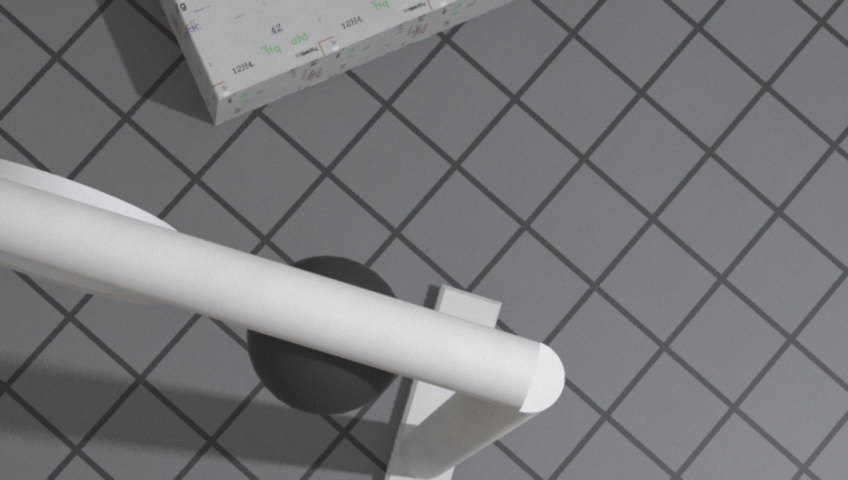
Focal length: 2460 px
At what distance from the camera does pixel <312, 42> appear, in m? Reply in plain English.

Pixel <312, 42> has a depth from the camera of 1.139 meters.

At what distance from the camera does pixel <280, 14> appear, in m? Reply in plain English.

Pixel <280, 14> has a depth from the camera of 1.140 meters.

At what distance from the camera does pixel <362, 61> appear, in m? Reply in plain English.

Pixel <362, 61> has a depth from the camera of 1.193 meters.

At what distance from the camera does pixel <508, 323> appear, in m? Reply in plain English.

Pixel <508, 323> has a depth from the camera of 1.187 meters.

At what distance from the camera does pixel <339, 118> appear, in m? Reply in plain English.

Pixel <339, 118> has a depth from the camera of 1.194 meters.

At what distance from the camera does pixel <232, 38> appear, in m? Reply in plain English.

Pixel <232, 38> has a depth from the camera of 1.136 meters.

How far away from the viewer does pixel <517, 405> sit, in m? Reply in plain English.

The camera sees pixel <517, 405> at a depth of 0.833 meters.

how far apart pixel <339, 118> and pixel <312, 42>
Answer in m. Reply in plain English.

Pixel <312, 42> lies at a distance from pixel <339, 118> of about 0.065 meters.

